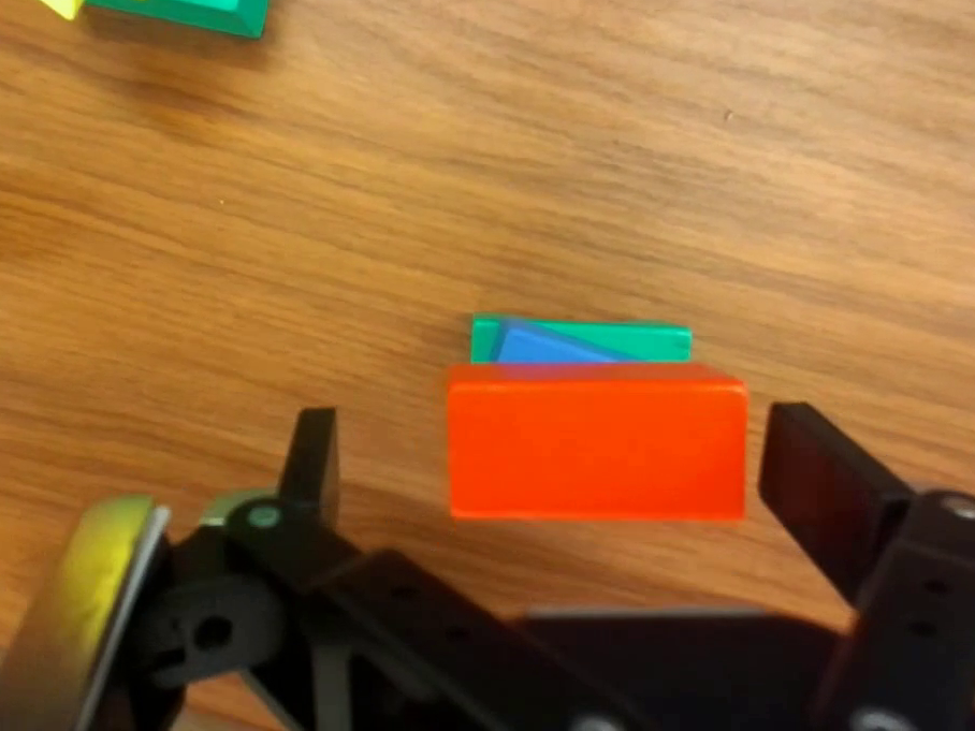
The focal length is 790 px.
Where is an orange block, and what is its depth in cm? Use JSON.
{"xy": [596, 447], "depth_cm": 15.6}
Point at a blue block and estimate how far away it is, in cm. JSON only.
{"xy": [539, 346], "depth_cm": 20.8}
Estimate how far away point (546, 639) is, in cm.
8.6
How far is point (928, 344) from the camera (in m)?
0.24
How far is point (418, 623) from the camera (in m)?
0.09
